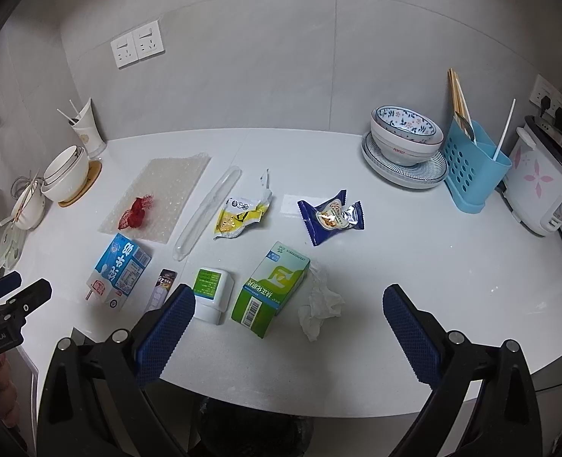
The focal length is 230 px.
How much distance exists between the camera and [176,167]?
46.8 cm

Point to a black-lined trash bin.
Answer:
[255, 434]

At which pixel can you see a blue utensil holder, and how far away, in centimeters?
(475, 165), 29.7 centimeters

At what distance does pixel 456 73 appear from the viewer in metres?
0.302

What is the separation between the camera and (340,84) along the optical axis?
0.408 metres

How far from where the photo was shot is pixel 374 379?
0.224 meters

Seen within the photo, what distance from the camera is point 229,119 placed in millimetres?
524

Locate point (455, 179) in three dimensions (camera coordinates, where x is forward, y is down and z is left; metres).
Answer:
(0.365, -0.096, -0.347)

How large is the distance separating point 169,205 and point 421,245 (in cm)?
44.6

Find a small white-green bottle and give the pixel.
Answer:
(211, 292)

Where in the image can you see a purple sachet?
(163,285)

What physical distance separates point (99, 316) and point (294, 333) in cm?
31.9

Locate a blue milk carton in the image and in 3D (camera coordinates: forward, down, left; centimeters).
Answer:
(120,273), at (28.1, 6.7, 23.6)

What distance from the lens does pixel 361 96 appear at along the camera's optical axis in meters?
0.420

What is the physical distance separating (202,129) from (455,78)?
2.038 ft

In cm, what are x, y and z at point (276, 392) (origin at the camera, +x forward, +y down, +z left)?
(22.6, 19.3, 0.7)

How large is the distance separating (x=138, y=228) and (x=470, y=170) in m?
0.622

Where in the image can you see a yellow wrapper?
[241, 214]

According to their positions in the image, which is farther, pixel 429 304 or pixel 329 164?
pixel 329 164

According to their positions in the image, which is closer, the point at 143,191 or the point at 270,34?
the point at 270,34

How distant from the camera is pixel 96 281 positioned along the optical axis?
0.896ft

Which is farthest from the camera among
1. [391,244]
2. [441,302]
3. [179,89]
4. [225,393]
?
[179,89]

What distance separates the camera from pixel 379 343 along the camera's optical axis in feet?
0.820
